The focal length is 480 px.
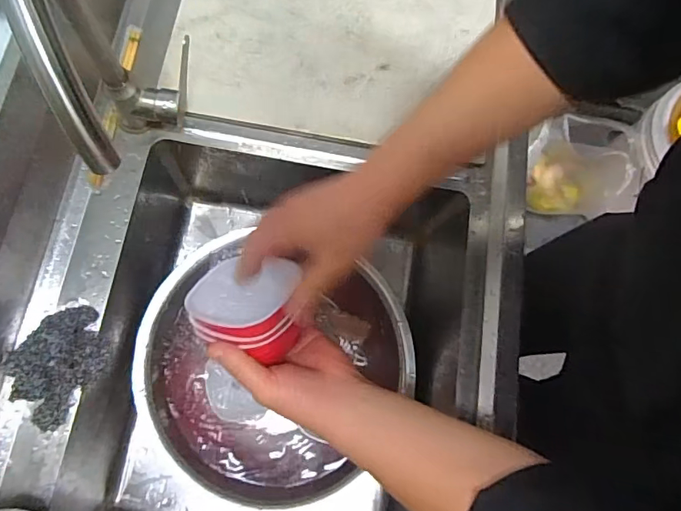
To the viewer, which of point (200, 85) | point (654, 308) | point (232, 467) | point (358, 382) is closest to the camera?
point (654, 308)

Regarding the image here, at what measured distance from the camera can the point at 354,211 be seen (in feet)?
1.295

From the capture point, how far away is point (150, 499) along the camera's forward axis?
0.719 meters

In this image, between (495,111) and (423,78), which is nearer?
(495,111)

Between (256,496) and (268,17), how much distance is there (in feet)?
2.116

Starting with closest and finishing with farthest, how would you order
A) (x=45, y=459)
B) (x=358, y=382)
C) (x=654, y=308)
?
(x=654, y=308), (x=358, y=382), (x=45, y=459)

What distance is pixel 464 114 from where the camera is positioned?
37.4 cm

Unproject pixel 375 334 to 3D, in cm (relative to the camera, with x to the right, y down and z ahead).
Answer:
(5.2, 12.0, 76.5)

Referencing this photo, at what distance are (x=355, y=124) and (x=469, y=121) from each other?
249 mm

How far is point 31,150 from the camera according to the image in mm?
452

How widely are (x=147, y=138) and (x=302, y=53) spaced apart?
23.1cm

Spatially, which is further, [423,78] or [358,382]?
[423,78]

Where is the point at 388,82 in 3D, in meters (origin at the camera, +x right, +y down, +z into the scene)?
(0.062, -0.225, 0.615)

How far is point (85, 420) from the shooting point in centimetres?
66.8

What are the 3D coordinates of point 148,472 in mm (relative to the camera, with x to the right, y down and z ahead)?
(-294, 328, 730)

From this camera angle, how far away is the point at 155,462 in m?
0.737

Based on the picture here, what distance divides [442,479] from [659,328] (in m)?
0.181

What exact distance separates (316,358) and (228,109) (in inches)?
12.86

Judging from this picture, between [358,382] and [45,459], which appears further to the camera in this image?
[45,459]

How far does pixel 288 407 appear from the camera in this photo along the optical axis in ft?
1.395

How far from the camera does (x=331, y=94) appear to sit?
0.607 metres

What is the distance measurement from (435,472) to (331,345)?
151 millimetres

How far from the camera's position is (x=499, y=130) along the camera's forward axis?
0.380 metres
